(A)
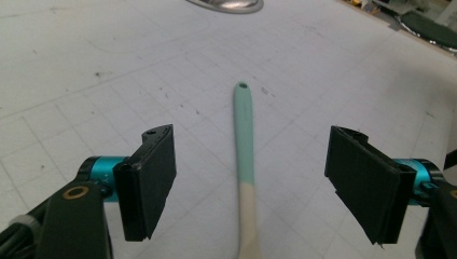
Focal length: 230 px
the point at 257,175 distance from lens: 6.4in
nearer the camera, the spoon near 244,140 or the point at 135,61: The spoon near 244,140
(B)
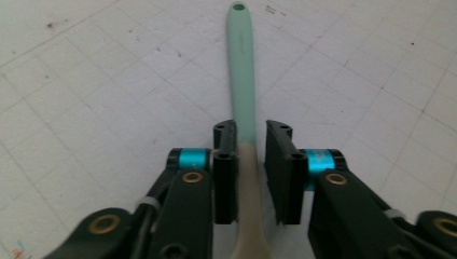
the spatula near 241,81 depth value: 5.1in
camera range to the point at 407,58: 5.7in
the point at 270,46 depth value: 5.8in
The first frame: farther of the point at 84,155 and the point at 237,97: The point at 237,97
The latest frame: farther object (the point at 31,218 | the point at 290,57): The point at 290,57
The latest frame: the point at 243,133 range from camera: 4.0in
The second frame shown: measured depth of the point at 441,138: 4.7in
